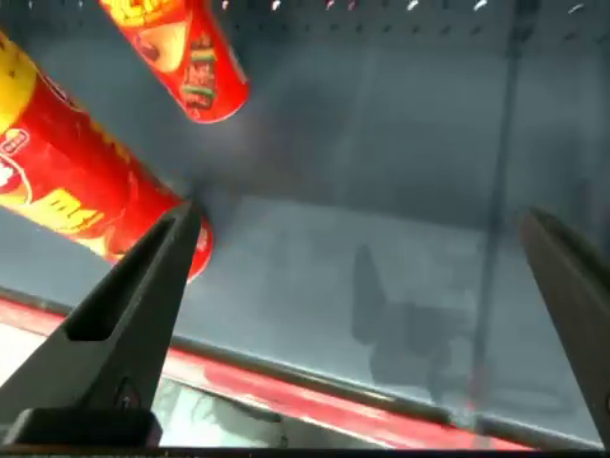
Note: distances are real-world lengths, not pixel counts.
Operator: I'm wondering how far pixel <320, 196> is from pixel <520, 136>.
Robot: 16.3 centimeters
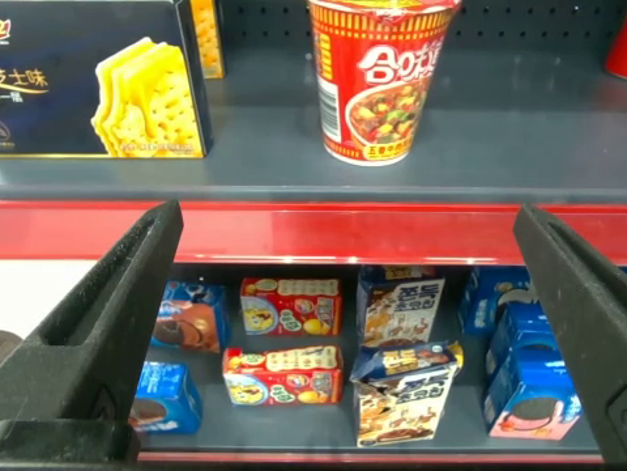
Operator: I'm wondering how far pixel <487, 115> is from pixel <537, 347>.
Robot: 33.5 centimeters
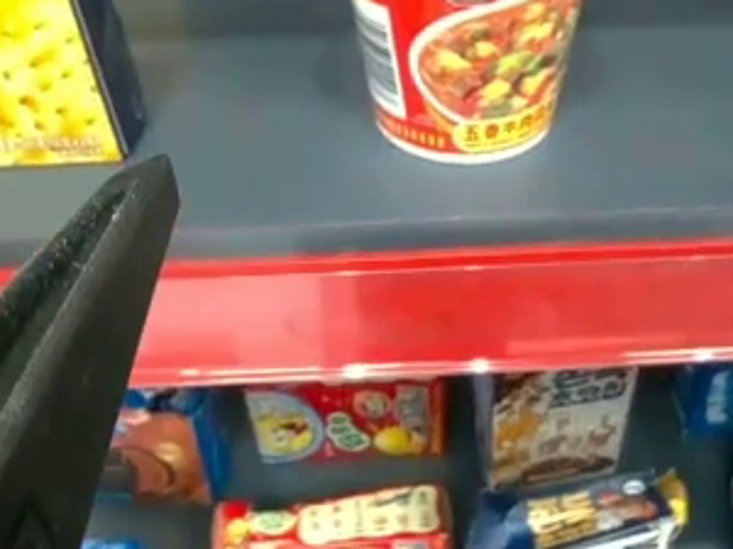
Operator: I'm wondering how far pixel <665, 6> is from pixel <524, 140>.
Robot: 12.9 centimeters
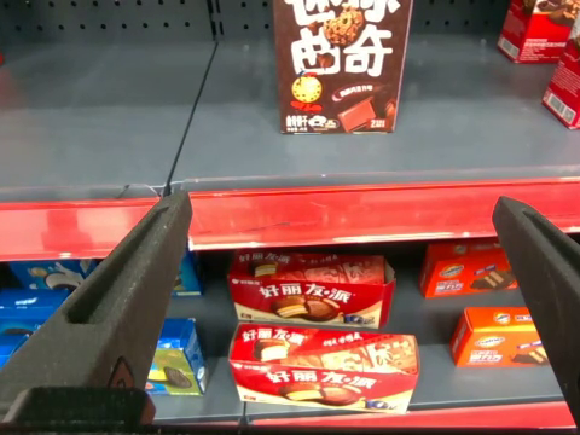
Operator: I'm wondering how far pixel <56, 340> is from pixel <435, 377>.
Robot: 61.9 centimeters
